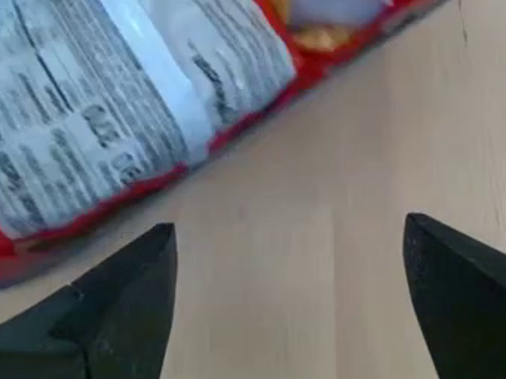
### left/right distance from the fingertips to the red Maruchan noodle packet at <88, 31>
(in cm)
Left: 5.3 cm

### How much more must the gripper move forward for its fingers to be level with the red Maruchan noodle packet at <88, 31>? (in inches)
Around 1.7 in

